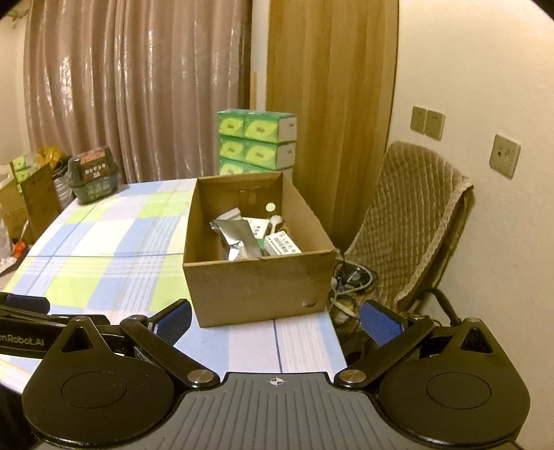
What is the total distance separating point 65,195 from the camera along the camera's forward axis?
1.330m

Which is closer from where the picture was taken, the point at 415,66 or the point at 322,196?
the point at 415,66

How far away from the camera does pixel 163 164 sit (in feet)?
5.433

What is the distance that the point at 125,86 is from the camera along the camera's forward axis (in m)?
1.254

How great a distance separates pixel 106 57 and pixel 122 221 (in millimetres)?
1356

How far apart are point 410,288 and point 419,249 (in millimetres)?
127

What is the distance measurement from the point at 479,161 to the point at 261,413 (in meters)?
0.762

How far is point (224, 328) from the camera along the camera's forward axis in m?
0.397

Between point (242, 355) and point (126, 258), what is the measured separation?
0.371 meters

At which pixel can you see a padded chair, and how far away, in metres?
(416, 215), 0.731 metres

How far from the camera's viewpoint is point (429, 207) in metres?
0.667

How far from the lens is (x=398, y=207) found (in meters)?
0.827

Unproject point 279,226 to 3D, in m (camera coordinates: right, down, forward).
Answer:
(0.009, -0.034, 0.655)

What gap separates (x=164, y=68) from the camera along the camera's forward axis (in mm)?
1304

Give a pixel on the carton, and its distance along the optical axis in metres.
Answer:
[282,244], 0.456 metres

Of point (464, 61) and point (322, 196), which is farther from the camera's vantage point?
point (322, 196)

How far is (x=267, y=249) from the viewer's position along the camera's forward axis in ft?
1.537

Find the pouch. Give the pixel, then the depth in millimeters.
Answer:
(239, 235), 433 millimeters

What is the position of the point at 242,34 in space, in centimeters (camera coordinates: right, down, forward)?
(-20.8, -128.7, 123.6)

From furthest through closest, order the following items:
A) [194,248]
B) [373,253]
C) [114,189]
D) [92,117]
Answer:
[92,117] > [373,253] > [114,189] > [194,248]
